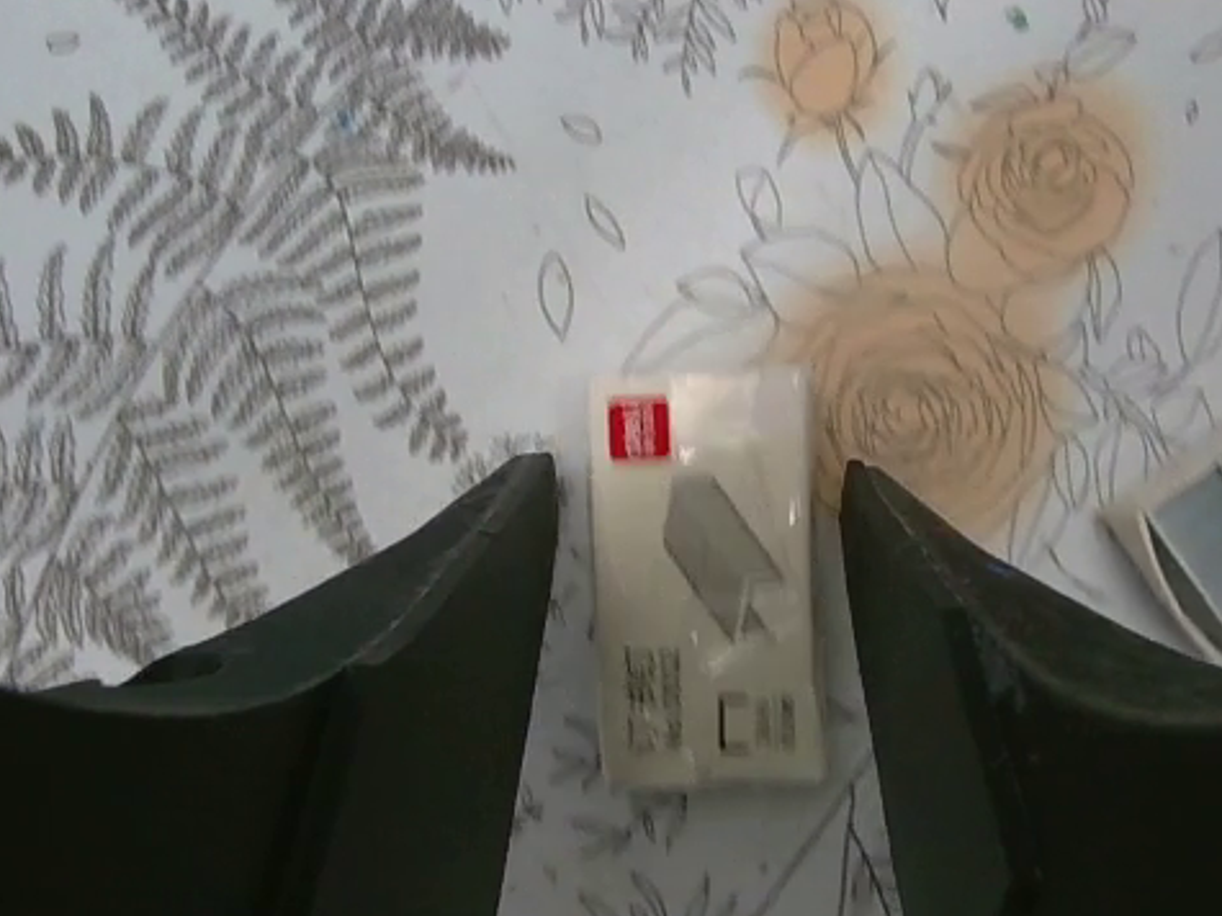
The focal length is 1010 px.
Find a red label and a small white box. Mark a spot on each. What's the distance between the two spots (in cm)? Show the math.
Red label: pixel (639, 423), depth ≈ 13.8 cm
Small white box: pixel (703, 456), depth ≈ 13.9 cm
Difference across the image ≈ 1.0 cm
Depth difference = 13.9 - 13.8 = 0.1 cm
Straight-line distance = √(difference across the image² + depth difference²) = √(1.0² + 0.1²) = 1.0 cm
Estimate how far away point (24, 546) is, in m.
0.15
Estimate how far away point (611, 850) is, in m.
0.15
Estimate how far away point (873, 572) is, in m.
0.12
